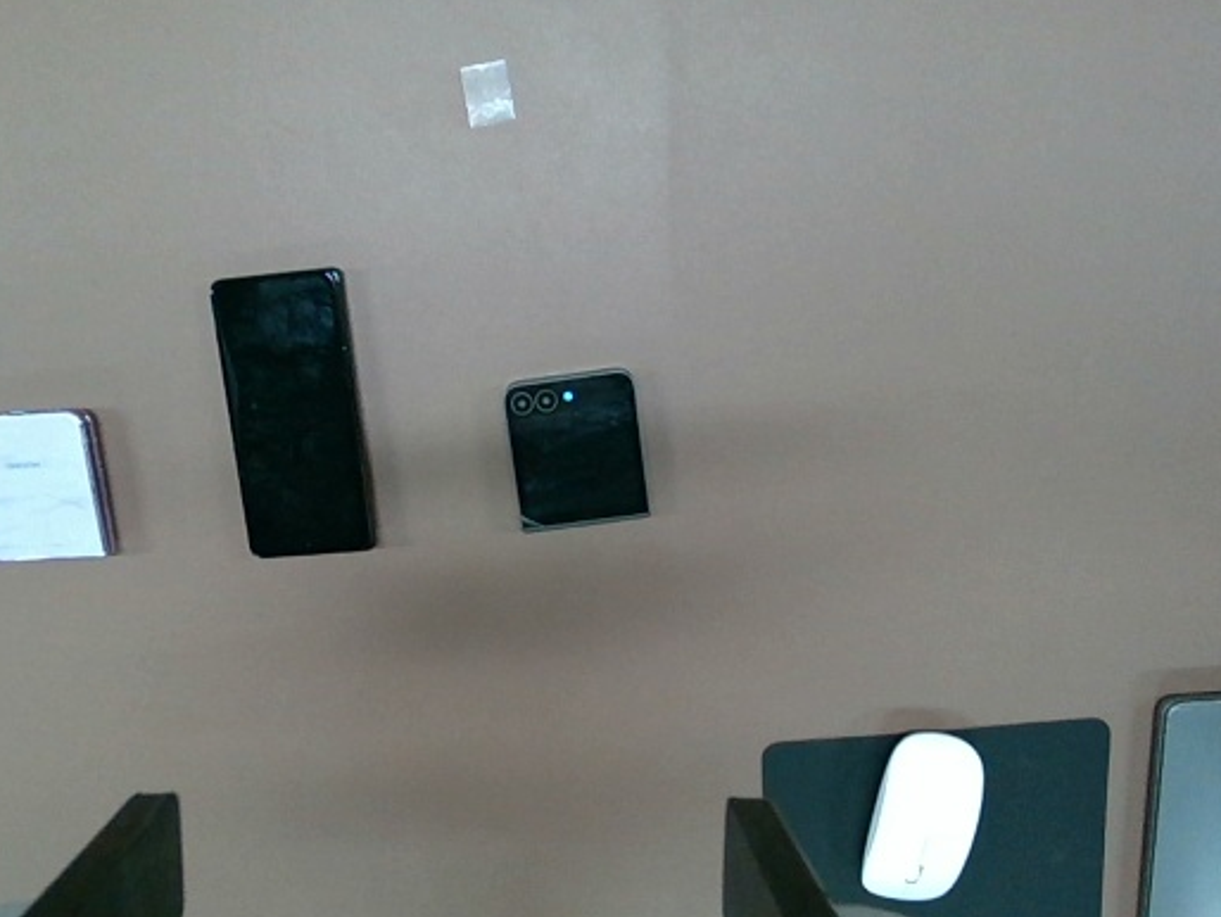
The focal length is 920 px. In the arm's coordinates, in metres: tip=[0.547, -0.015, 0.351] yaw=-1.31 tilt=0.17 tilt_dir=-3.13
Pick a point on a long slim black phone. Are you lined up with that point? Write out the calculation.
Long slim black phone: at (281, 324)
Where the gripper would land: (520, 425)
Gap right in the picture ≈ -0.127 m
Gap up in the picture ≈ 0.058 m
Picture right, in the arm's axes = (cos(yaw), sin(yaw)) = (cos(-1.31), sin(-1.31)) = (0.258, -0.966)
Picture up, in the arm's axes = (-sin(yaw), cos(yaw)) = (0.966, 0.258)
Move = gap right · picture right + gap up · picture up = -0.127 · (0.258, -0.966) + 0.058 · (0.966, 0.258) = (0.023, 0.138) m
New position = tip + move = (0.547, -0.015) + (0.023, 0.138) = (0.570, 0.123) m
Length of the move = √(0.023² + 0.138²) = 0.140 m
Lined up (within 0.02 m)? 0.140 ≥ 0.02, so no
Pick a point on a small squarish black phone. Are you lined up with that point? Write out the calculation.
Small squarish black phone: at (571, 424)
Where the gripper would land: (520, 425)
Gap right in the picture ≈ 0.028 m
Gap up in the picture ≈ 0.001 m
Picture right, in the arm's axes = (cos(yaw), sin(yaw)) = (cos(-1.31), sin(-1.31)) = (0.258, -0.966)
Picture up, in the arm's axes = (-sin(yaw), cos(yaw)) = (0.966, 0.258)
Move = gap right · picture right + gap up · picture up = 0.028 · (0.258, -0.966) + 0.001 · (0.966, 0.258) = (0.008, -0.027) m
New position = tip + move = (0.547, -0.015) + (0.008, -0.027) = (0.555, -0.042) m
Length of the move = √(0.008² + (-0.027)²) = 0.028 m
Lined up (within 0.02 m)? 0.028 ≥ 0.02, so no
